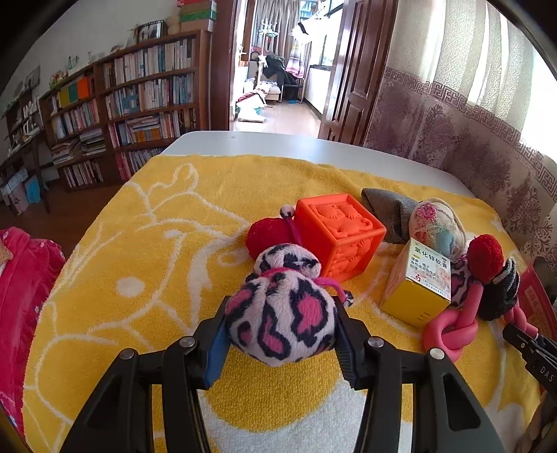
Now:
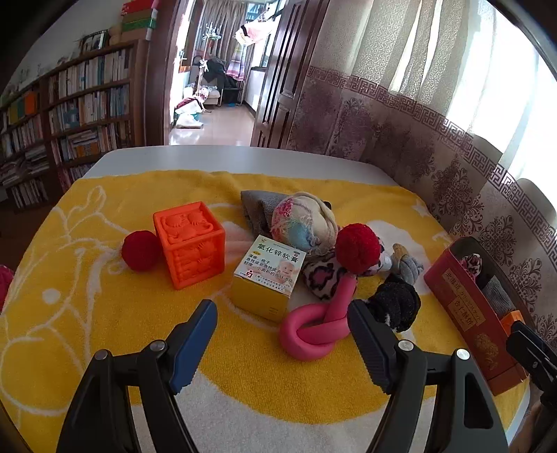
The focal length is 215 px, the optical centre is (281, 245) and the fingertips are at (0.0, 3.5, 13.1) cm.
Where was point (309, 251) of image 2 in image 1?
[449, 258]
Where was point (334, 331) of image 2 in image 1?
[464, 337]
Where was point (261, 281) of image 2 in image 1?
[429, 286]
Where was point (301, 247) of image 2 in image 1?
[445, 254]
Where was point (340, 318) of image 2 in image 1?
[469, 325]
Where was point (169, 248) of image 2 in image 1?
[336, 243]
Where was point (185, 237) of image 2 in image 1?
[349, 232]
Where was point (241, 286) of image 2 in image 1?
[406, 290]
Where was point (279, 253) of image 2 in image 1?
[432, 258]
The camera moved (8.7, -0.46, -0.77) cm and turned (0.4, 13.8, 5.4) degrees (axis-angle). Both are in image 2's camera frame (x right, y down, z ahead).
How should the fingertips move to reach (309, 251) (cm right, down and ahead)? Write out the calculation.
Same point in image 1: (449, 258)
Lens distortion: too large to triangulate
Depth ≈ 18.7 cm
Right of the camera = (x − centre x) × depth / focal length = (309 − 281) × 18.7 / 215 = 2.4 cm
Down from the camera = (y − centre y) × depth / focal length = (251 − 245) × 18.7 / 215 = 0.5 cm
Offset = (right, down, depth) − fingertips = (2.4, 0.5, 18.7) − (0.0, 3.5, 13.1) = (2.4, -3.0, 5.6) cm
Is that point where the fingertips would close? no
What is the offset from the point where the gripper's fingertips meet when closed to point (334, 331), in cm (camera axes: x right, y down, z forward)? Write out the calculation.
Same point in image 1: (464, 337)
Lens distortion: too large to triangulate
Depth ≈ 15.6 cm
Right of the camera ≈ 4.1 cm
Down from the camera ≈ 6.7 cm
Offset = (right, down, depth) − fingertips = (4.1, 6.7, 15.6) − (0.0, 3.5, 13.1) = (4.1, 3.2, 2.5) cm
Is that point where the fingertips would close? no
